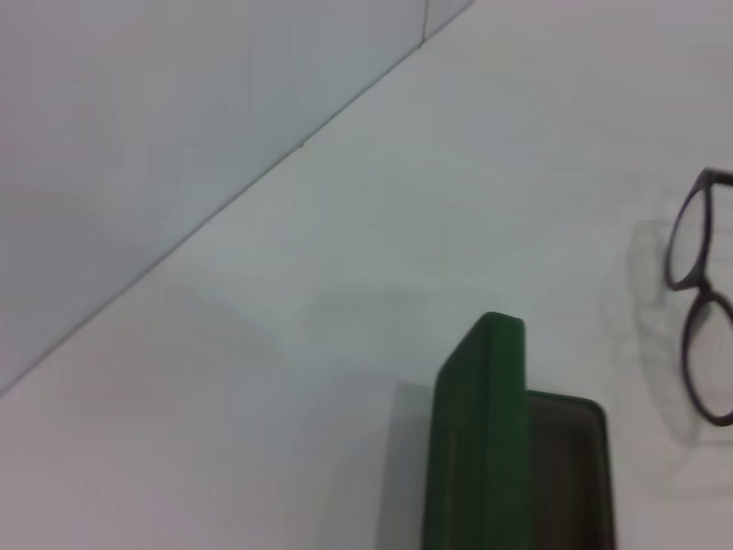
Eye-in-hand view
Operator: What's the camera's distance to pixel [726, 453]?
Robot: 0.328 meters
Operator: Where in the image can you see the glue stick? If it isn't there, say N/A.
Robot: N/A
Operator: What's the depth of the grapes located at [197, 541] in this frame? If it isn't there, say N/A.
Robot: N/A
